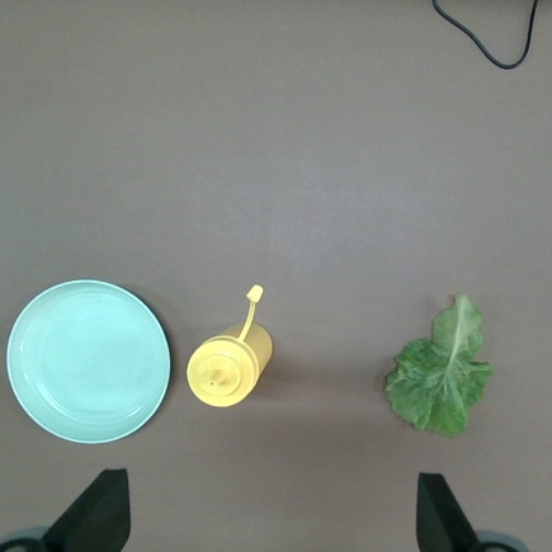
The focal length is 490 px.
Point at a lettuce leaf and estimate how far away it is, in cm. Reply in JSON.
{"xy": [435, 383], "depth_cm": 58.7}
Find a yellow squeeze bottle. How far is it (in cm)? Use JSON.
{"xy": [226, 364], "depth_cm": 43.2}
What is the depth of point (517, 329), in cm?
59.6
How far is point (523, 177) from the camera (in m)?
0.585
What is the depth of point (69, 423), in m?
0.600
